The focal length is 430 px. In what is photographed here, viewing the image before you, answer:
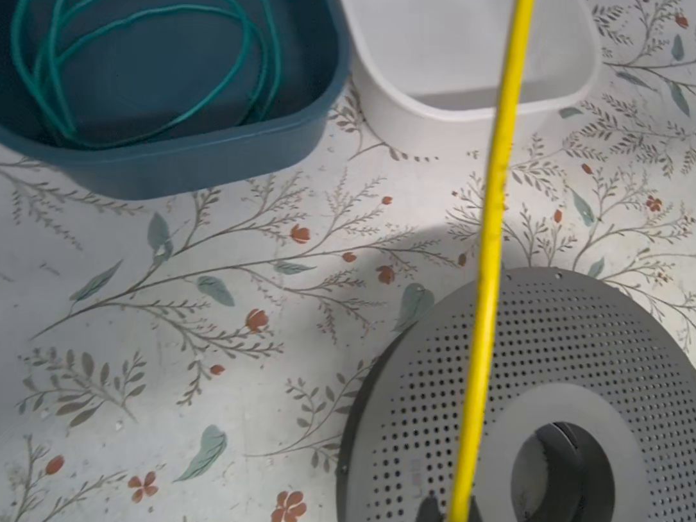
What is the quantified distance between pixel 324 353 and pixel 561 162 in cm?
21.9

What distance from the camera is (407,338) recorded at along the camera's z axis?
0.631 ft

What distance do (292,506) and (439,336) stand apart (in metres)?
0.117

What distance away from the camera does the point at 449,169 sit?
11.65 inches

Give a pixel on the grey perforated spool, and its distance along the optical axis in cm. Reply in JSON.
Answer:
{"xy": [628, 356], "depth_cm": 19.8}

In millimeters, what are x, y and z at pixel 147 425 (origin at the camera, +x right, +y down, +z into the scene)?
(-95, 77, 240)

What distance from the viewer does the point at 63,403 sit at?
0.241m

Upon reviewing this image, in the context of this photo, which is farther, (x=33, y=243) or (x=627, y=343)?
(x=33, y=243)

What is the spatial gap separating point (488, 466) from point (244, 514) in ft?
0.415

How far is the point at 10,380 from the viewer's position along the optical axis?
24.3 cm

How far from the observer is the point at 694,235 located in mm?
300

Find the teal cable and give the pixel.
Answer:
[148,16]

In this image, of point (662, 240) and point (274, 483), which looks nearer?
point (274, 483)

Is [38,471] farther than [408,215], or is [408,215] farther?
[408,215]

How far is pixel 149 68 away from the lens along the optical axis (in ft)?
0.952

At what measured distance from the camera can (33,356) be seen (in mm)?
246

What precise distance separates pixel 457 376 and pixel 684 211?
26.8 cm

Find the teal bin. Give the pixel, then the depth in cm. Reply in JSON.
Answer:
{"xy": [228, 156], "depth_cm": 23.3}

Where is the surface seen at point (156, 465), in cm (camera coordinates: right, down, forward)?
(-8.9, 9.4, 23.5)

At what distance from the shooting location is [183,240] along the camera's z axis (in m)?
0.268
